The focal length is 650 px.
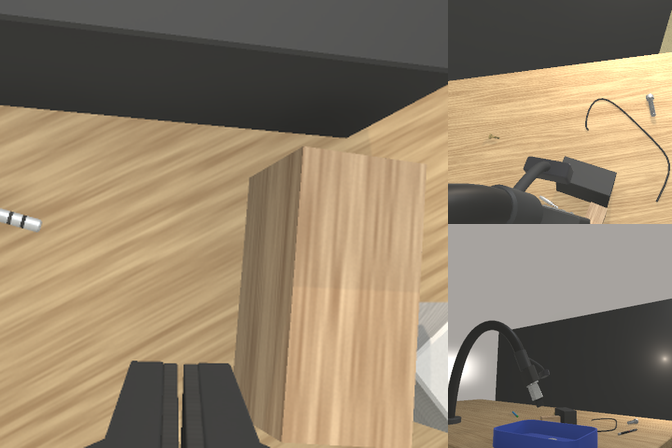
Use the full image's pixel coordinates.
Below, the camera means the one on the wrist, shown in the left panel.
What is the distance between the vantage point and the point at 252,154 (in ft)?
0.63

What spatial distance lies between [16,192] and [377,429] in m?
0.11

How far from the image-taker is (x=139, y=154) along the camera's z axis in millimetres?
183

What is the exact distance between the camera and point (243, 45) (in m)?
0.13

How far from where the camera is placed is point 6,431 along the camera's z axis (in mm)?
165

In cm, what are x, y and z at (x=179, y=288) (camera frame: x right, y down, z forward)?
(-1.3, 1.8, 18.2)

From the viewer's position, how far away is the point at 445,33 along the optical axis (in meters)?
0.14

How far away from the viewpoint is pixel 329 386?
14.7cm

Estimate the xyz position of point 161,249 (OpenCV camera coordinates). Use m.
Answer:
(-0.018, 0.007, 0.181)

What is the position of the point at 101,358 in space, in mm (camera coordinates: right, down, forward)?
(-33, 37, 174)

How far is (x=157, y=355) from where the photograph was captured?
17.8 centimetres

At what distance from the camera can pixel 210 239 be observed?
7.30 inches

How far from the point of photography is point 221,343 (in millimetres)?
183
